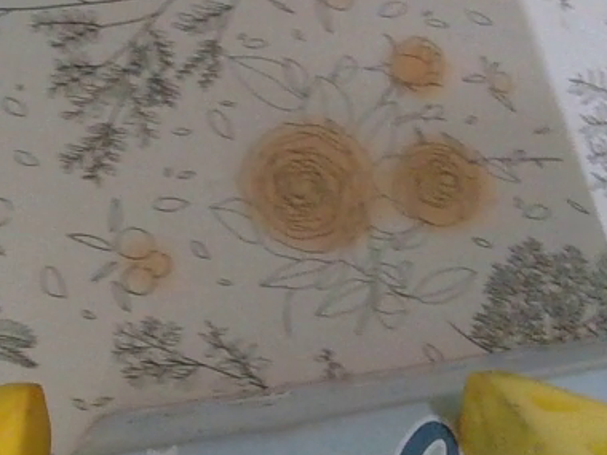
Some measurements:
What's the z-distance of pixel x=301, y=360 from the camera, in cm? Roughly 17.1 centimeters
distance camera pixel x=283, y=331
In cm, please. Roughly 17.1 centimeters
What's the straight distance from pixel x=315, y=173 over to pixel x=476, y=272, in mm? Roughly 56 millimeters
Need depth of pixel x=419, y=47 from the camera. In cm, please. Roughly 20.2 centimeters
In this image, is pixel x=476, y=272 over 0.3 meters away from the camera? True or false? False
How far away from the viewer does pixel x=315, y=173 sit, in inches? Roughly 7.2 inches
